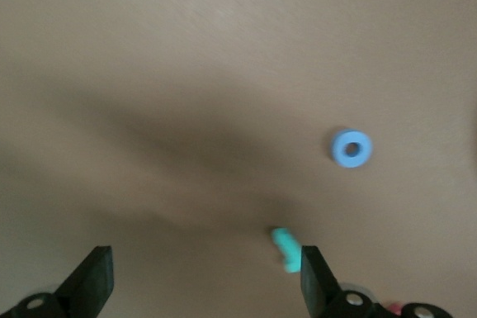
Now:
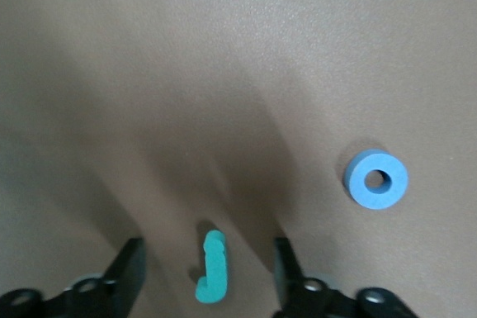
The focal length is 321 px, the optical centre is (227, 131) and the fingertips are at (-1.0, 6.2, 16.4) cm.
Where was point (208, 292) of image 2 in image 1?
[296, 266]
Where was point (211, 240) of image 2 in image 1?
[281, 235]
